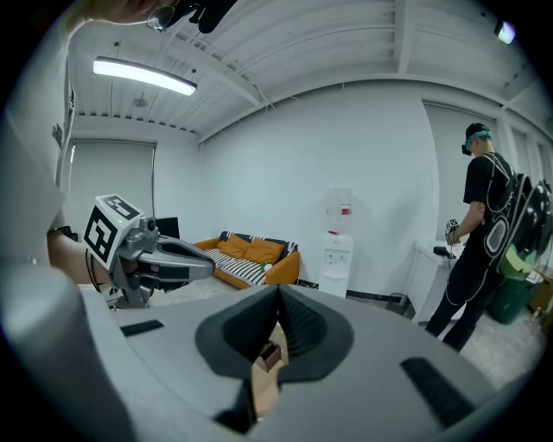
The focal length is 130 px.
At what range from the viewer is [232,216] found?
8.167 ft

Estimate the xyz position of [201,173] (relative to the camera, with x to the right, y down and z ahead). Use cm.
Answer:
(-195.6, -122.9, 297.4)

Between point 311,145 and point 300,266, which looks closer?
point 311,145

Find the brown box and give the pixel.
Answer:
(270,354)

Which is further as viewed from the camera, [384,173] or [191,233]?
[191,233]

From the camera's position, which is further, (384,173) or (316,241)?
(316,241)

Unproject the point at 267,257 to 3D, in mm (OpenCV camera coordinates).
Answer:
(-145, 522, 1791)

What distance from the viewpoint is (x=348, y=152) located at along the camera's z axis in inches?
53.36

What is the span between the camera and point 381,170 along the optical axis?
1197 mm

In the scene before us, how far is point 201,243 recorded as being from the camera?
2.257 m

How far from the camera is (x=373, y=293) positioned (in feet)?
4.426

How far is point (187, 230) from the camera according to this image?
2.826m

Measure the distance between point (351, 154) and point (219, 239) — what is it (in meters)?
2.720

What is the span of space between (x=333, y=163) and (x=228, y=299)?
1.746 m

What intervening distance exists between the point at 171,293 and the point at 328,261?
229.5 cm

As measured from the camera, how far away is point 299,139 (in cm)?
164.3

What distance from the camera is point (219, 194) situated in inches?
104.38

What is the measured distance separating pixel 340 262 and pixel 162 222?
236.1 centimetres
